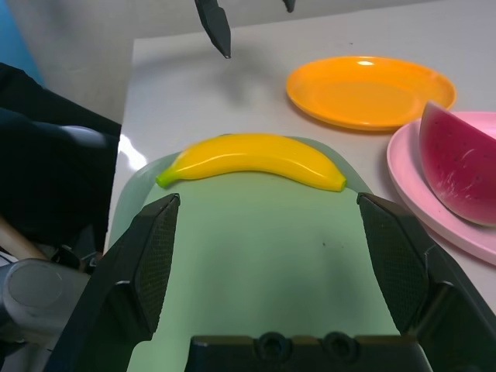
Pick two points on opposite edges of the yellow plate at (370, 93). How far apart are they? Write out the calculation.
Actual size ≈ 18.3 cm
Edges: (287, 93), (456, 93)
Apparent size = 456 - 287 = 169 px
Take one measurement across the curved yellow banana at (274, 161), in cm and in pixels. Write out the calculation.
Actual size ≈ 14.0 cm
Edges: (176, 160), (333, 163)
Apparent size = √((333 - 176)² + (163 - 160)²) = 157 px
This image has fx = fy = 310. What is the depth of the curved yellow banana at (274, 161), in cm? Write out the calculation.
Depth = focal length · actual size / apparent size = 310 · 14.0 / 157 = 27.6 cm
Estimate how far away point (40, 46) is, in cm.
87.6
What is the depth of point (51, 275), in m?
0.392
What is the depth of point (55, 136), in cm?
47.3
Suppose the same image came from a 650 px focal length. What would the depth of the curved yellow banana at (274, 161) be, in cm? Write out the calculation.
Depth = focal length · actual size / apparent size = 650 · 14.0 / 157 = 58.0 cm
